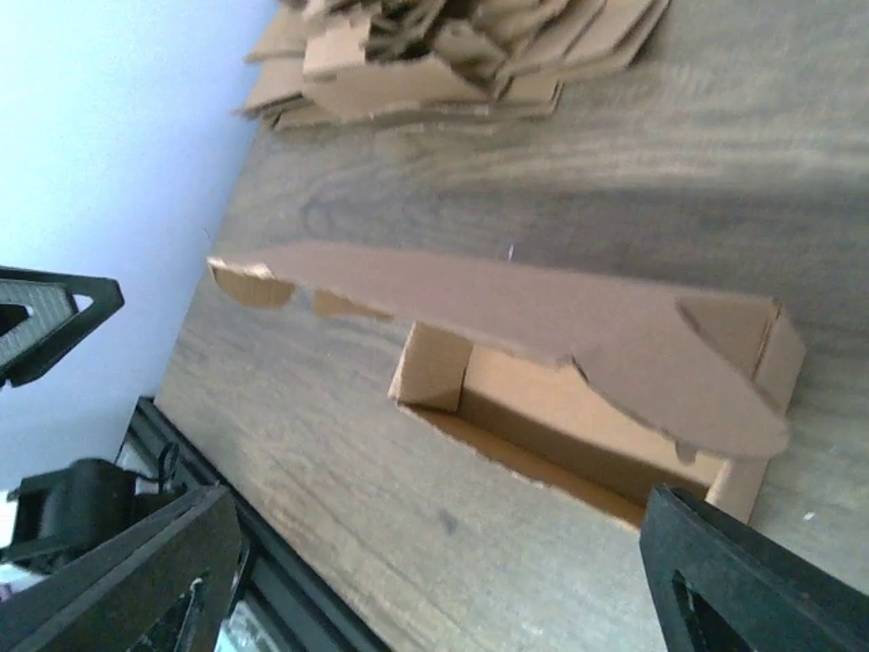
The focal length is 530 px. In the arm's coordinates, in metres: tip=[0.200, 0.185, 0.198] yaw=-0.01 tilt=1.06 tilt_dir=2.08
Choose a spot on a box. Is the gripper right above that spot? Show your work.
Box: pixel (607, 387)
Where the gripper would land: (732, 541)
Offset right in the picture ~ 0.026 m (measured in the arm's xy plane; from this camera angle, the point appears left of the landing spot)
Offset up in the picture ~ 0.023 m
Picture right, in the arm's axes = (cos(yaw), sin(yaw)) = (cos(-0.01), sin(-0.01)) = (1.000, -0.010)
Picture up, in the arm's axes = (-sin(yaw), cos(yaw)) = (0.010, 1.000)
Move = offset right * picture right + offset up * picture up = 0.026 * (1.000, -0.010) + 0.023 * (0.010, 1.000) = (0.026, 0.023) m
New position = tip + move = (0.200, 0.185) + (0.026, 0.023) = (0.226, 0.208) m
Length of the move = sqrt(0.026**2 + 0.023**2) = 0.035 m
Lined up (within 0.02 m)? 0.035 >= 0.02, so no
